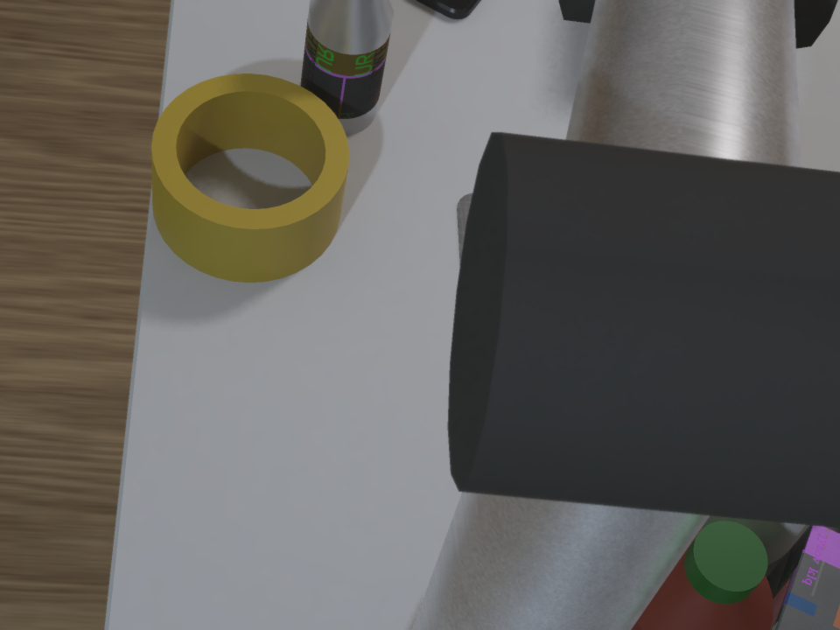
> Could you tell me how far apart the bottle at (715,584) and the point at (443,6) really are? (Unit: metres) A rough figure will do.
~0.44 metres.
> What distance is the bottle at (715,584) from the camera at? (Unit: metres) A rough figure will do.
~0.61 metres.
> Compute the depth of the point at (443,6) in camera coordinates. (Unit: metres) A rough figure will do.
~0.93 metres.
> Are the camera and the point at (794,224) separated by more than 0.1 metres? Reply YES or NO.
YES.
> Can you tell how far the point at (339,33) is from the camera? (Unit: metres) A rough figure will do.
~0.81 metres.
